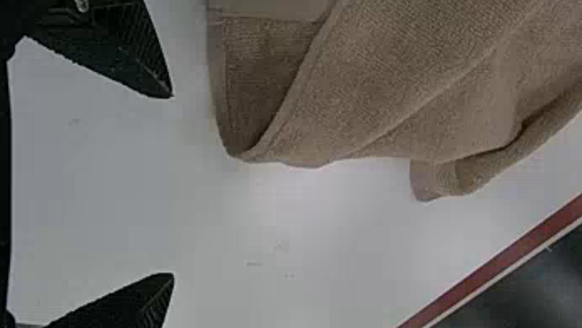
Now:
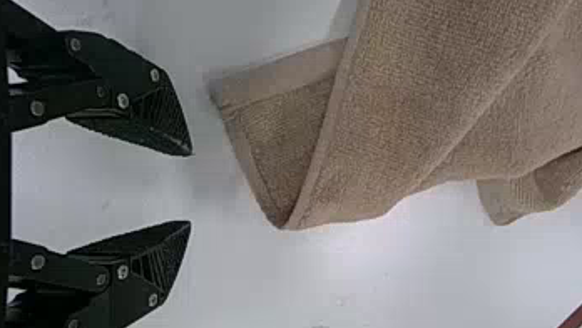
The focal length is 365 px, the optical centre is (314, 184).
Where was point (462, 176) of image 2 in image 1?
[398, 153]
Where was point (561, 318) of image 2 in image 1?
[450, 285]
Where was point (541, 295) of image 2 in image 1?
[439, 263]
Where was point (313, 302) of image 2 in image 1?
[251, 241]
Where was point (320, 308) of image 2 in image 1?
[255, 247]
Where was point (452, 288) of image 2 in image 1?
[370, 247]
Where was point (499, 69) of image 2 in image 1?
[448, 73]
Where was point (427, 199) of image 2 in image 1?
[366, 169]
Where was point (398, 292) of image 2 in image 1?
[326, 243]
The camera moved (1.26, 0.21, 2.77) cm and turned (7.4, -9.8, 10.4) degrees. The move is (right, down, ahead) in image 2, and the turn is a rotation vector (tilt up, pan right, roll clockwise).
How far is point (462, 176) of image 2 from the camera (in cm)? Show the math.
Same point in image 1: (398, 153)
Lens distortion: small
Without the rotation = (398, 153) rotated by (-7.4, 9.8, -10.4) degrees = (463, 178)
Shift in y = 178 - 176 = 2 px, too small to triangulate
Estimated depth ≈ 23.6 cm
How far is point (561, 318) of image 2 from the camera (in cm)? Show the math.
Same point in image 1: (450, 285)
Lens distortion: small
Without the rotation = (450, 285) rotated by (-7.4, 9.8, -10.4) degrees = (558, 313)
Shift in y = 313 - 318 = -5 px, too small to triangulate
Estimated depth ≈ 42.7 cm
